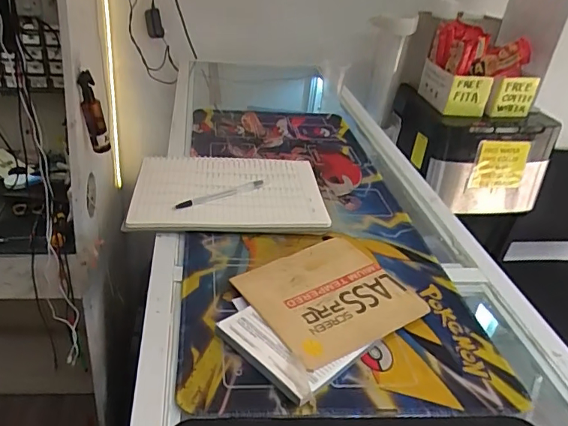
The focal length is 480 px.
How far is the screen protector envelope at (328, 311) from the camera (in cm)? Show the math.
Endpoints: (230, 279), (428, 310)
Actual size ~ 20.8 cm
Size in pixels = sqrt((428 - 230)**2 + (310 - 279)**2) = 200 px
Distance from the camera = focal length * actual size / size in pixels = 480 * 20.8 / 200 = 49.9 cm
